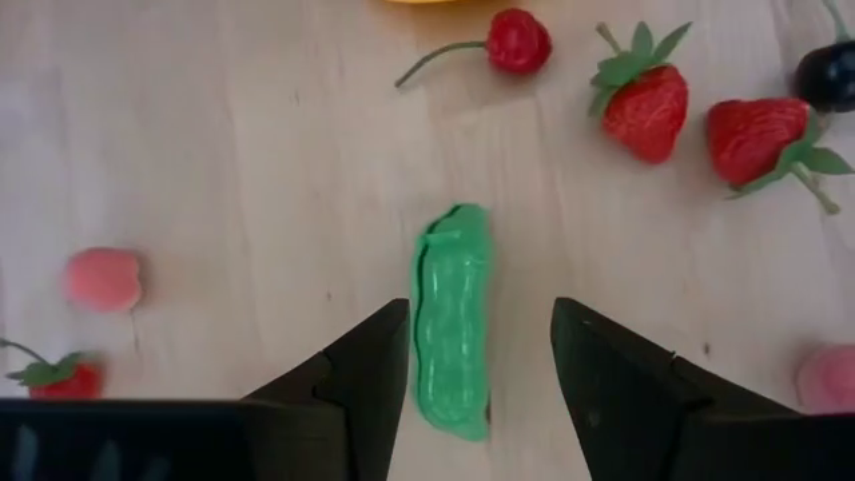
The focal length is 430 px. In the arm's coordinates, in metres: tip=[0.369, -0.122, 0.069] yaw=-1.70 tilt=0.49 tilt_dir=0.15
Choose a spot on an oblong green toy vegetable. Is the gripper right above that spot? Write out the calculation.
Oblong green toy vegetable: at (452, 321)
Spot straight below the gripper: (479, 313)
Error right in the image ≈ -0.010 m
Error up in the image ≈ -0.003 m
Image right, in the arm's axes = (cos(yaw), sin(yaw)) = (cos(-1.70), sin(-1.70)) = (-0.129, -0.992)
Image up, in the arm's axes = (-sin(yaw), cos(yaw)) = (0.992, -0.129)
Move = error right * image right + error up * image up = -0.010 * (-0.129, -0.992) + (-0.003) * (0.992, -0.129) = (-0.002, 0.010) m
Target = tip + move = (0.369, -0.122) + (-0.002, 0.010) = (0.367, -0.112) m
Distance to move = sqrt((-0.002)^2 + 0.010^2) = 0.010 m
Lined up (within 0.02 m)? 0.010 < 0.02, so yes
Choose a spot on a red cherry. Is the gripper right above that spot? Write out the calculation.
Red cherry: at (516, 38)
Spot straight below the gripper: (479, 313)
Error right in the image ≈ 0.015 m
Error up in the image ≈ 0.106 m
Image right, in the arm's axes = (cos(yaw), sin(yaw)) = (cos(-1.70), sin(-1.70)) = (-0.129, -0.992)
Image up, in the arm's axes = (-sin(yaw), cos(yaw)) = (0.992, -0.129)
Move = error right * image right + error up * image up = 0.015 * (-0.129, -0.992) + 0.106 * (0.992, -0.129) = (0.103, -0.029) m
Target = tip + move = (0.369, -0.122) + (0.103, -0.029) = (0.472, -0.151) m
Distance to move = sqrt(0.103^2 + (-0.029)^2) = 0.107 m
Lined up (within 0.02 m)? 0.107 >= 0.02, so no
